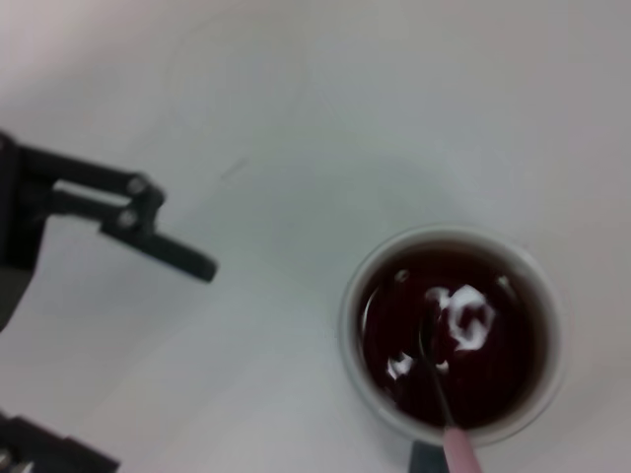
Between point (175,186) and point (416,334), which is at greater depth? It would be point (175,186).
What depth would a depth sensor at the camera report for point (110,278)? Roughly 32.6 cm.
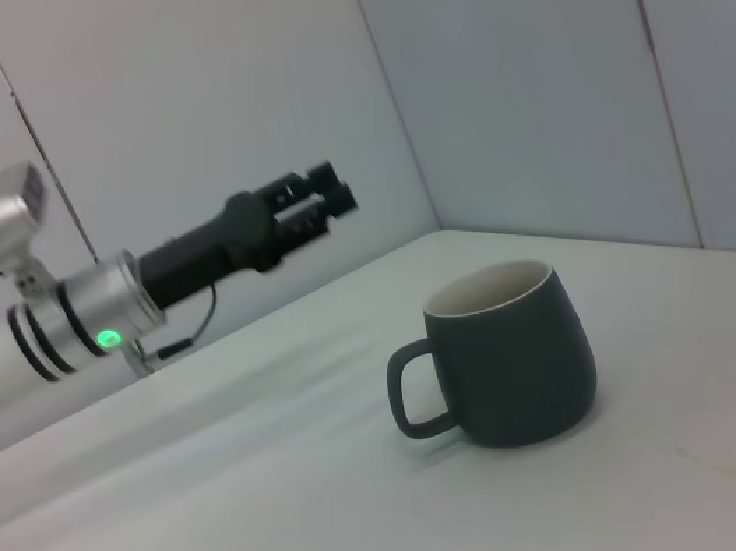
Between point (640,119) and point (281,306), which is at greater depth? It would be point (281,306).
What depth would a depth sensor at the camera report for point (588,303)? Roughly 64.7 cm.
